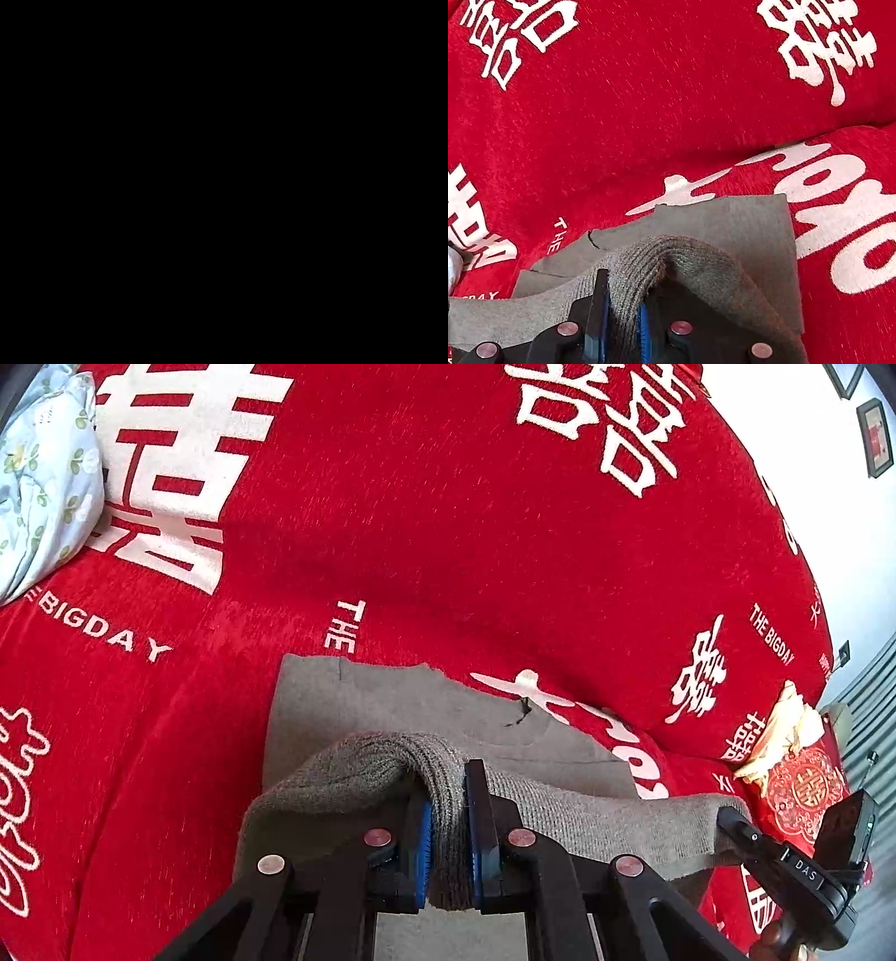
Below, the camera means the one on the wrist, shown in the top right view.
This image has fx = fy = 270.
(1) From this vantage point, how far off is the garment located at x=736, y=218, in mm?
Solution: 301 mm
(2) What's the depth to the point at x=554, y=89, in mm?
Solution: 354 mm
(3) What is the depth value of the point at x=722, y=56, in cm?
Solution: 31.1 cm
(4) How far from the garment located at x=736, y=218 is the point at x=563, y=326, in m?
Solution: 0.256 m
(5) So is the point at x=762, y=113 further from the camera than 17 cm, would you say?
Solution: yes
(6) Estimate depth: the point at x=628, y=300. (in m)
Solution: 0.091 m
